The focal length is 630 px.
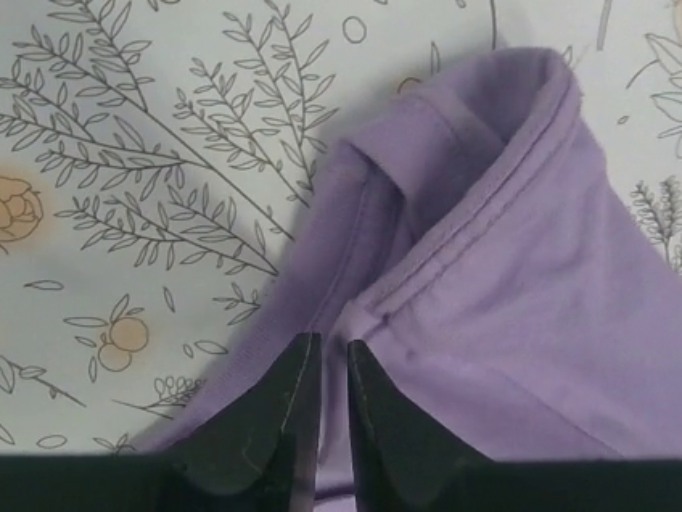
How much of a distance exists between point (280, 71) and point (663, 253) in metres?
0.135

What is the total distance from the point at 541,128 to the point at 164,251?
0.097 metres

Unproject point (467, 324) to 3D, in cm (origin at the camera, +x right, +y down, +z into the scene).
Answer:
(3.3, 1.8, 16.6)

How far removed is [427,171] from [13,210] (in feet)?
0.328

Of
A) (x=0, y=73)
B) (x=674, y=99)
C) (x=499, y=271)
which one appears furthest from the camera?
(x=674, y=99)

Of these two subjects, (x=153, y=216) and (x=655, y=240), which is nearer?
(x=153, y=216)

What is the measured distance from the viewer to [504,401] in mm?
186

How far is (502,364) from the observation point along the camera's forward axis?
0.180m

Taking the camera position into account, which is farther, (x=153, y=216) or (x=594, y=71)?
(x=594, y=71)

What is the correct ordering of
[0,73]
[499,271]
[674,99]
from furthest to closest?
[674,99]
[499,271]
[0,73]

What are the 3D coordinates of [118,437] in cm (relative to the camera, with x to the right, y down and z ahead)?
(-6.2, 5.0, 17.2)

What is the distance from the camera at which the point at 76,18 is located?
14.1 centimetres

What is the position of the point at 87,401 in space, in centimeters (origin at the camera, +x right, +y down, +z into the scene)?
(-6.8, 3.9, 16.7)

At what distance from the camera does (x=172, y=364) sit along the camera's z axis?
0.560 feet

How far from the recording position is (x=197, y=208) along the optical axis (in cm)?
16.0

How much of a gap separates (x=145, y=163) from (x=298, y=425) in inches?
3.17

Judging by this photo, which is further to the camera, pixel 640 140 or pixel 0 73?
pixel 640 140

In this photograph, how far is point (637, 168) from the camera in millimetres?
191

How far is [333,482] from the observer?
186 millimetres

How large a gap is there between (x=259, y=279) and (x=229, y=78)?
0.171 ft

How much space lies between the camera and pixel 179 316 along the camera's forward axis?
167 millimetres

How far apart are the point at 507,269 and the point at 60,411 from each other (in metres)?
0.124

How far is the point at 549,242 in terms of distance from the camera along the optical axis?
0.167 metres
